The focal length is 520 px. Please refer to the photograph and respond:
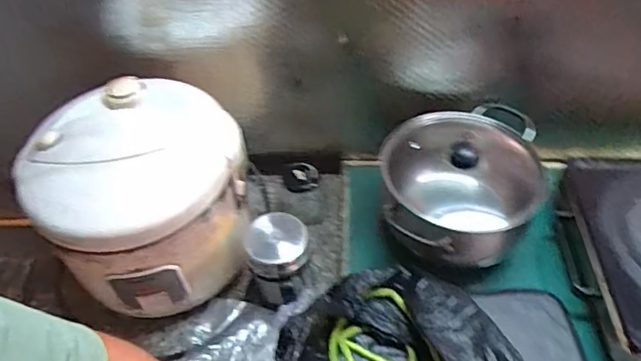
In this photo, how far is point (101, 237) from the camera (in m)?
0.577

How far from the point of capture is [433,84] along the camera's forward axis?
2.667 ft

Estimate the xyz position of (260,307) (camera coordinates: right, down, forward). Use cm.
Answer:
(-8.4, 17.8, 73.1)

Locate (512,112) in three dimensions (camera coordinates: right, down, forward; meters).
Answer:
(0.296, -0.104, 0.783)

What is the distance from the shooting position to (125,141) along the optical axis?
64.9cm

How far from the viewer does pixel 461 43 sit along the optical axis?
75.3 centimetres

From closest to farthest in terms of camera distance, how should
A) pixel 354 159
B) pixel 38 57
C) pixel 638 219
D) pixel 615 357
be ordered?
1. pixel 615 357
2. pixel 638 219
3. pixel 38 57
4. pixel 354 159

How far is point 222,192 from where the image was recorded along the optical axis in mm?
642

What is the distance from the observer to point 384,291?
69.6 cm

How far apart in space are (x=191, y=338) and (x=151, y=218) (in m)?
0.213

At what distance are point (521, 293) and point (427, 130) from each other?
0.901ft

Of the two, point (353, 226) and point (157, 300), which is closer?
point (157, 300)

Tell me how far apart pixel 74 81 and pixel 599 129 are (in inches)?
34.09

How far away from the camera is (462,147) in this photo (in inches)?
27.65

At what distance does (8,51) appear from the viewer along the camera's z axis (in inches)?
31.03

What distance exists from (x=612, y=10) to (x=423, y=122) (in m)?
0.297

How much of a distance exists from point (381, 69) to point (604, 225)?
0.394 meters

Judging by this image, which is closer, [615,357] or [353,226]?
[615,357]

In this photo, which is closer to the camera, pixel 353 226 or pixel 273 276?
pixel 273 276

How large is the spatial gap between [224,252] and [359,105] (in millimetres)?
353

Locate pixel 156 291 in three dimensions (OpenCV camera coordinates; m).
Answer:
(-0.208, 0.141, 0.665)

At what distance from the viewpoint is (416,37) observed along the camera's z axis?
743 millimetres

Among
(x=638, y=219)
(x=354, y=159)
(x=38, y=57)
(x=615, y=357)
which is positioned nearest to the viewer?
(x=615, y=357)
